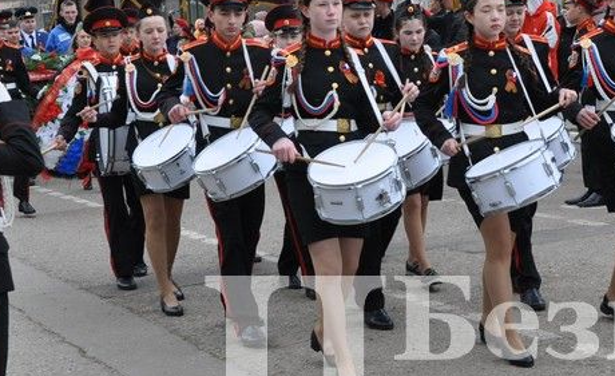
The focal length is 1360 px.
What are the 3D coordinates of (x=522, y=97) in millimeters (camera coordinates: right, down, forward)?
(1133, -480, 7126)

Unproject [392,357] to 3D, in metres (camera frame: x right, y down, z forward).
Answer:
(0.46, 0.91, 7.33)

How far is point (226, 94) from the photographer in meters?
8.50

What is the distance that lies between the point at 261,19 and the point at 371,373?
23.6 ft

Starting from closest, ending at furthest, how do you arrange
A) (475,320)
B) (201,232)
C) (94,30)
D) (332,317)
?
(332,317) < (475,320) < (94,30) < (201,232)

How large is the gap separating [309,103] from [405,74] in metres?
1.31

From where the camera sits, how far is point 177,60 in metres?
8.98

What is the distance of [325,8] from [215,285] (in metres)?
3.47

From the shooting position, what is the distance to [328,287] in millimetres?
6810

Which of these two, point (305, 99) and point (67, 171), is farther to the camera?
point (67, 171)

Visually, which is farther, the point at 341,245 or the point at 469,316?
the point at 469,316

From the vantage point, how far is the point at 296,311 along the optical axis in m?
8.81

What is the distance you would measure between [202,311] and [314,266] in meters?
2.20

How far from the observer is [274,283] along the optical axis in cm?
975

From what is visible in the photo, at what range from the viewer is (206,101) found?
339 inches

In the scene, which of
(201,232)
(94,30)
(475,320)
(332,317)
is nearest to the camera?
(332,317)

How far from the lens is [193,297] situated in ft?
30.9

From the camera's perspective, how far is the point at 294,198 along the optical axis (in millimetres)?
6963

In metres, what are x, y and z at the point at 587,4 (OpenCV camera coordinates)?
(2.36, -1.55, 11.34)

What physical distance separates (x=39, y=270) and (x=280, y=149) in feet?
16.2

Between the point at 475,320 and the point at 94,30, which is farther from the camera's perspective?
the point at 94,30

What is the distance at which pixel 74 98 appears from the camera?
947 cm

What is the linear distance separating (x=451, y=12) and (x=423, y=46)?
276 inches
